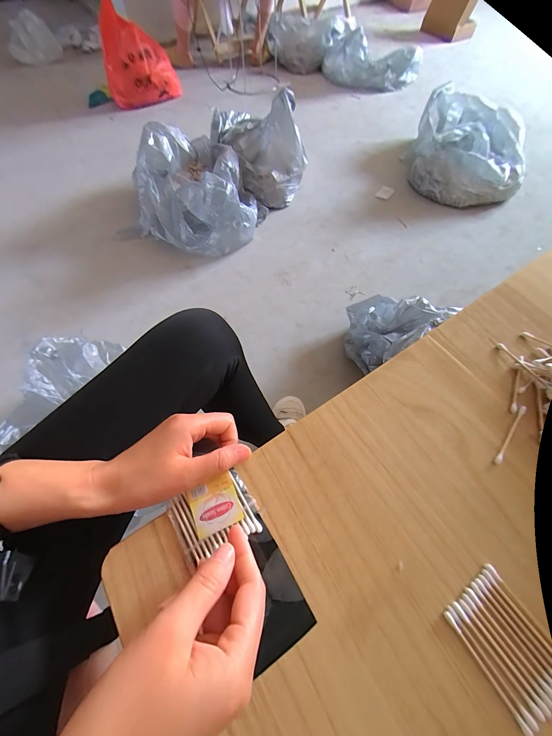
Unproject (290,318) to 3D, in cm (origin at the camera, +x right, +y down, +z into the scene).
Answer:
(5.2, -17.1, 95.1)

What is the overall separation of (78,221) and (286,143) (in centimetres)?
99.2

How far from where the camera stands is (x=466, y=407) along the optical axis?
0.900 feet

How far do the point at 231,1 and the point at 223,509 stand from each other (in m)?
2.275

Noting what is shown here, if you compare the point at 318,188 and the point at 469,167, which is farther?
the point at 318,188

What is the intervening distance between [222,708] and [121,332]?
3.447 feet

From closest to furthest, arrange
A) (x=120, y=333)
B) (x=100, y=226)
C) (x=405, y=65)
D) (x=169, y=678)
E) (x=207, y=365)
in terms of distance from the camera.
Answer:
(x=169, y=678)
(x=207, y=365)
(x=120, y=333)
(x=100, y=226)
(x=405, y=65)

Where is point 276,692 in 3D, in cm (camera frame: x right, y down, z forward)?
(0.0, 22.1, 18.7)

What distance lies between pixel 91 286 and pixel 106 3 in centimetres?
146.0

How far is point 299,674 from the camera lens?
0.626 ft

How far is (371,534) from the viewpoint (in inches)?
8.96

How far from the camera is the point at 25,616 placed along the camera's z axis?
0.210 metres

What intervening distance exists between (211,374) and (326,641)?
10.36 inches

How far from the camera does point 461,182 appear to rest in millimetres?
1131

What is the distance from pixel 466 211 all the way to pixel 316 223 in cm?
63.9

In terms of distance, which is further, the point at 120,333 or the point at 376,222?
the point at 376,222

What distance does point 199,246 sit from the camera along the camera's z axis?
41.81 inches

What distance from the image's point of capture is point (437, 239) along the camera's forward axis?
43.68 inches

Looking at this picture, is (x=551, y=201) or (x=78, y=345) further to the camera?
(x=551, y=201)

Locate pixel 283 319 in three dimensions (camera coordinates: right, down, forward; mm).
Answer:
(27, -166, 951)

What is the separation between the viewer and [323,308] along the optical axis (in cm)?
96.5

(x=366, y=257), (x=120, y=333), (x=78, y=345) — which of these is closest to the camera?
(x=78, y=345)

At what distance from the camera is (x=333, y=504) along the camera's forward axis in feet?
0.786
